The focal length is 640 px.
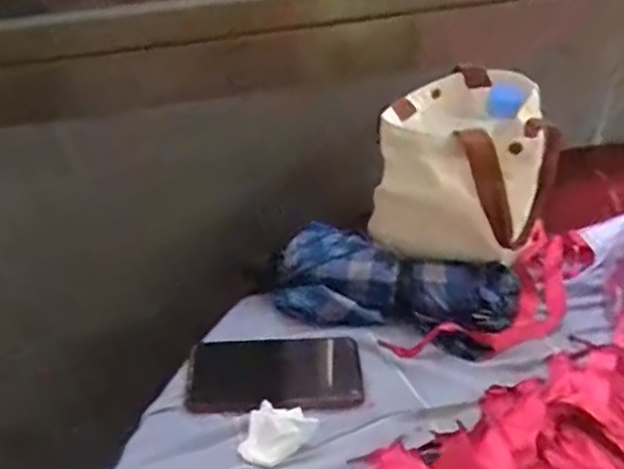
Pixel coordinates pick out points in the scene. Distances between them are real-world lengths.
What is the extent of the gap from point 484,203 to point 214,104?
1.111 ft

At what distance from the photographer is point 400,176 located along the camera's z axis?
0.619m

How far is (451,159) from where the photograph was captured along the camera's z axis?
23.31 inches

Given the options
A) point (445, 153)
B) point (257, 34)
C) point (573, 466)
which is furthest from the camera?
point (257, 34)

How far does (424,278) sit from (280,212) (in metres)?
0.385

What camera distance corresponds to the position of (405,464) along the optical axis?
1.420ft

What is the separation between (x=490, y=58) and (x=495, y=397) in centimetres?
45.2

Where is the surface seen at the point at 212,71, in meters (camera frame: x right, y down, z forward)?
(-0.111, -0.181, 0.707)

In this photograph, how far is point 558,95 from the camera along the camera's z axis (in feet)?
2.839

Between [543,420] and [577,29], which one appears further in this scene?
[577,29]

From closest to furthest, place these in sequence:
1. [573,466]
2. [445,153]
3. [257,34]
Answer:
[573,466] < [445,153] < [257,34]

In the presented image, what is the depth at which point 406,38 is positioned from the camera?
0.751m

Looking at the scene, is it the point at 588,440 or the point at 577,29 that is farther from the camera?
the point at 577,29

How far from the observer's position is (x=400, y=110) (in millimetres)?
697

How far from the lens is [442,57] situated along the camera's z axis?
79.6 centimetres

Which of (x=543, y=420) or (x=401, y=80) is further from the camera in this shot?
(x=401, y=80)

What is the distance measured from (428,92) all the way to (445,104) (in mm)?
26

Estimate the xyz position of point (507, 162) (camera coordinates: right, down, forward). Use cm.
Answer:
(17.3, -6.4, 57.5)

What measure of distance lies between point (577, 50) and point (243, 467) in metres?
0.653

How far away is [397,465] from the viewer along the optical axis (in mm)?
433

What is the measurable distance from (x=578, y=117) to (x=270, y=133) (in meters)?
0.430

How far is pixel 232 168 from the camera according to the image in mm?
873

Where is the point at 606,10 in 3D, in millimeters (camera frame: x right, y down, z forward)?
(362, -276, 796)
